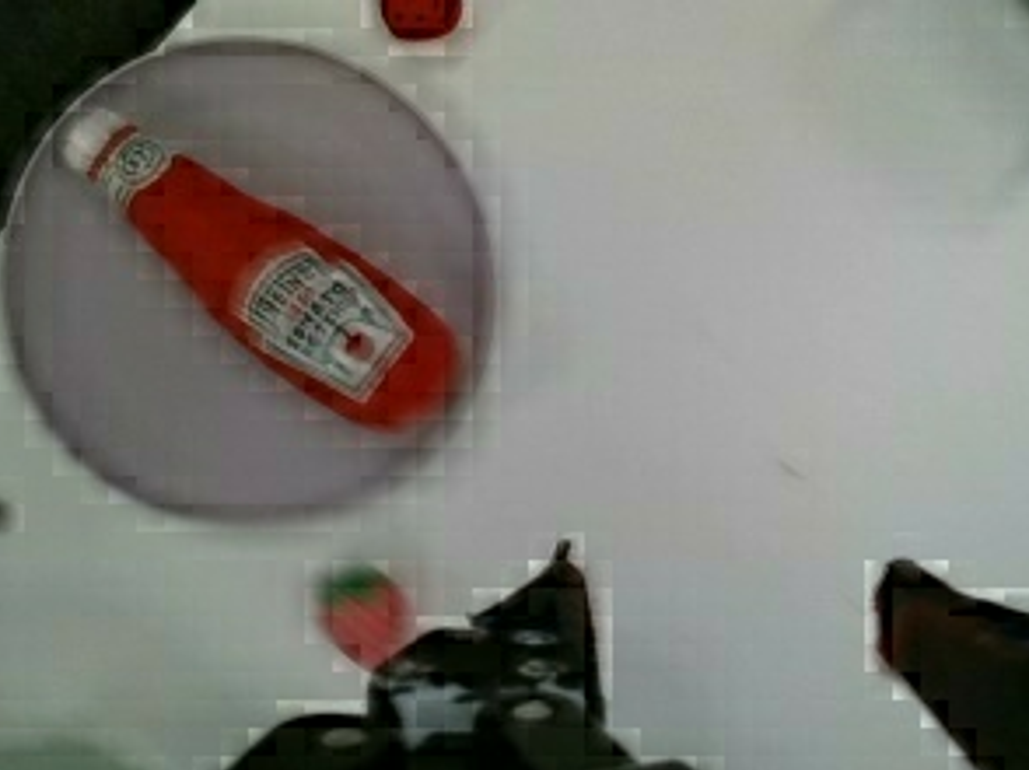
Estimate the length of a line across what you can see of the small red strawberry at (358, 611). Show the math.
True span ≈ 4.4 cm
Opposite edges: (332, 638), (391, 579)
Apparent span = √((391 - 332)² + (638 - 579)²) = 83 px
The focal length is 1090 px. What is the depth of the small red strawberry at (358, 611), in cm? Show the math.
Distance = focal length · true span / apparent span = 1090 · 4.4 / 83 = 57.8 cm
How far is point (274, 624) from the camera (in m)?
0.581
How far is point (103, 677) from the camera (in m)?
0.579
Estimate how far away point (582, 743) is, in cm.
10.4
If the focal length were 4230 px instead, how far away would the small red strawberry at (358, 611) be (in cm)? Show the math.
Distance = focal length · true span / apparent span = 4230 · 4.4 / 83 = 224.2 cm
